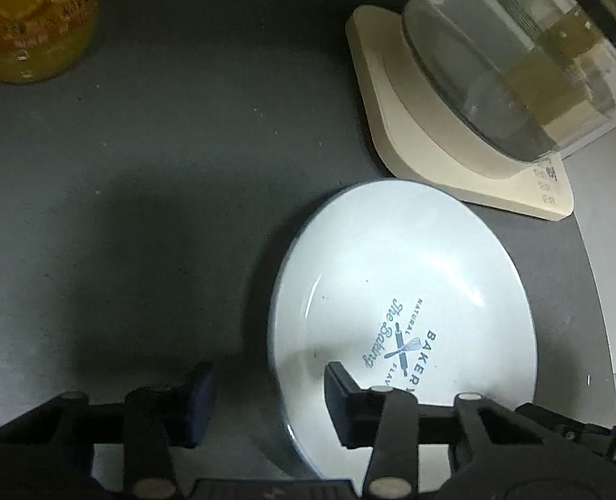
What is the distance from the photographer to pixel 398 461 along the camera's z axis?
0.066m

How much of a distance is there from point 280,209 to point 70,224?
0.106 metres

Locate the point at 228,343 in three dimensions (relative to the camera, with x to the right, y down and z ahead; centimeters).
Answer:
(-3.6, 4.2, 17.6)

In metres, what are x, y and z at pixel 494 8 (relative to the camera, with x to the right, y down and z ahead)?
(0.098, -0.125, 0.164)

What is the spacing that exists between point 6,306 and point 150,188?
0.294 feet

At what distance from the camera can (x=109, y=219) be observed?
17.1 cm

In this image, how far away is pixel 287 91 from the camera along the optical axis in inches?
9.32

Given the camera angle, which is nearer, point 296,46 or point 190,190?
point 190,190

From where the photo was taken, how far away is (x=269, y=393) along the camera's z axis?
0.176 meters

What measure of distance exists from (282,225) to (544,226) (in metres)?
0.249

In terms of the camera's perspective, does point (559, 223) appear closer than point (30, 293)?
No

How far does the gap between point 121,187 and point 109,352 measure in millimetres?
79

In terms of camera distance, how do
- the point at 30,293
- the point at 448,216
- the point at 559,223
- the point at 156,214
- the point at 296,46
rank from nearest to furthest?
the point at 30,293 → the point at 156,214 → the point at 448,216 → the point at 296,46 → the point at 559,223

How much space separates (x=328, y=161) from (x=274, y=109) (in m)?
0.045

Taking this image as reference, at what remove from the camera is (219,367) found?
170 millimetres

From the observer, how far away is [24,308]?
0.466 feet

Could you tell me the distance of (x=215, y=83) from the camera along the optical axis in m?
0.219

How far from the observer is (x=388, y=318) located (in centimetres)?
20.8

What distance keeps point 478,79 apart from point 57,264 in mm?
234

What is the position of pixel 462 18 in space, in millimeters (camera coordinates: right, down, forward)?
(86, -127, 182)

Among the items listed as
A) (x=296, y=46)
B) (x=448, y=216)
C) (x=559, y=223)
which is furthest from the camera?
(x=559, y=223)

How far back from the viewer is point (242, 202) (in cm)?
20.1

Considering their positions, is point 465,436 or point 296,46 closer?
point 465,436
